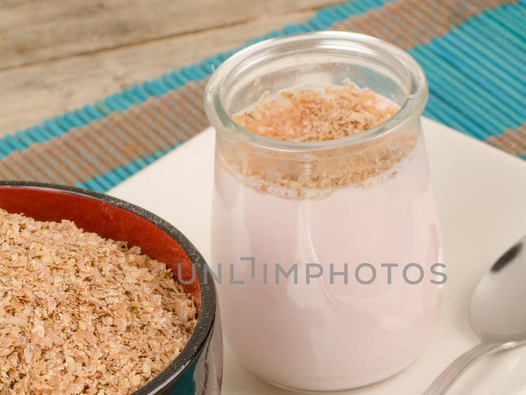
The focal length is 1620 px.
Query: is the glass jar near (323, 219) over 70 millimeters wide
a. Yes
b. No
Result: b. No
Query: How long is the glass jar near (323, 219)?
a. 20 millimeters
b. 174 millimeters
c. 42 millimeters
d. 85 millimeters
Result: d. 85 millimeters
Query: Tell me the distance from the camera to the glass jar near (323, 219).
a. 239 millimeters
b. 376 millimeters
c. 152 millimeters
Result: b. 376 millimeters
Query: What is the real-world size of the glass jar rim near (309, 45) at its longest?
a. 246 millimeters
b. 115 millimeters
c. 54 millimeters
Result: c. 54 millimeters
